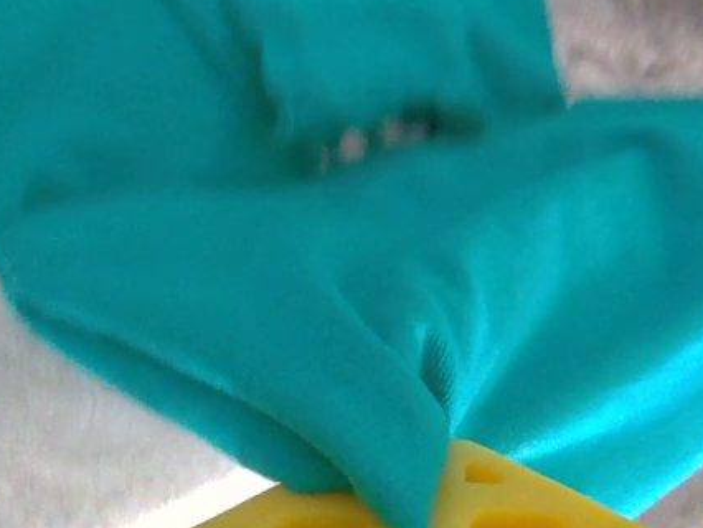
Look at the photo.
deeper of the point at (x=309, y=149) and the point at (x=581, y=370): The point at (x=309, y=149).
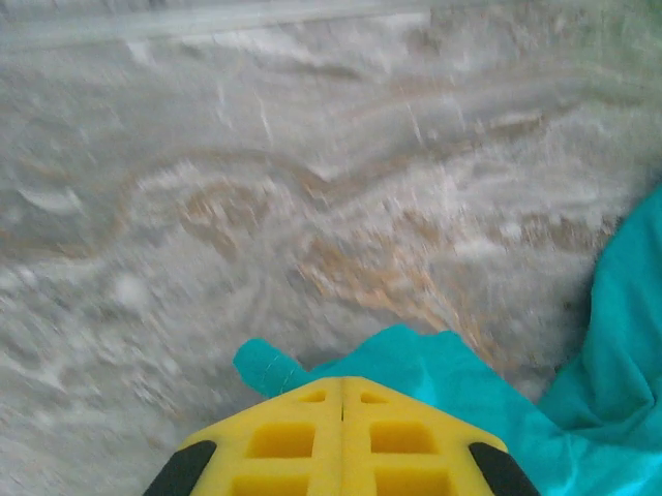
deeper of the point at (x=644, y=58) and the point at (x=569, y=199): The point at (x=644, y=58).
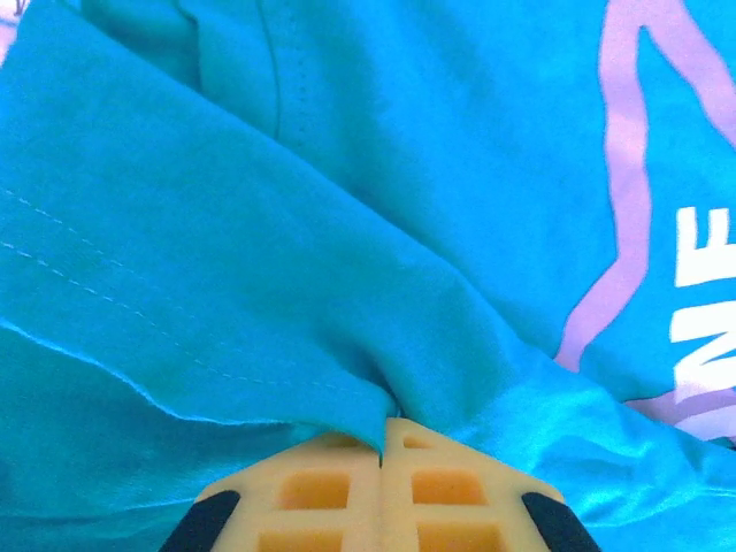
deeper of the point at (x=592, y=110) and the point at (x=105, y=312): The point at (x=592, y=110).
